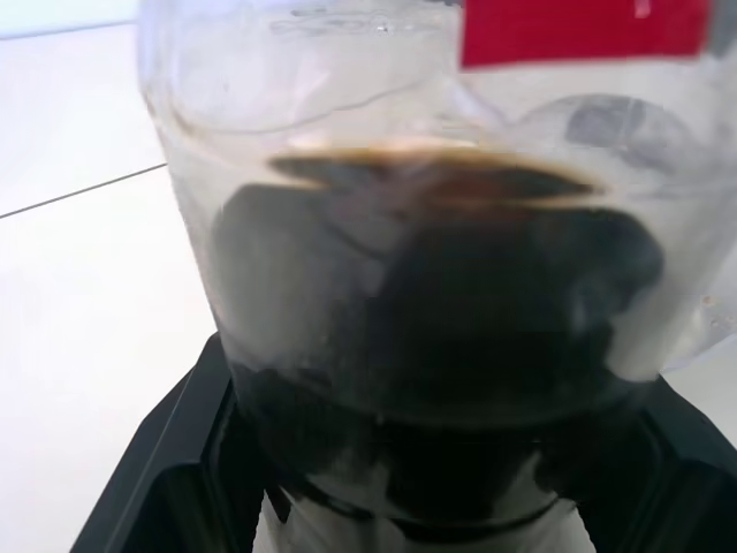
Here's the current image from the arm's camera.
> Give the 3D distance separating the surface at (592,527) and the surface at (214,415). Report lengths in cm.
6.9
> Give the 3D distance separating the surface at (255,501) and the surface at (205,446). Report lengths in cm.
1.9
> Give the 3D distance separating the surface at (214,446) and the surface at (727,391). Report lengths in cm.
13.1
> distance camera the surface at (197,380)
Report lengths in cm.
7.4
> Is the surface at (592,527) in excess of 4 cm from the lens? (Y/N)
Y
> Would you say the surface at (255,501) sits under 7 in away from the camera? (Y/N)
Y
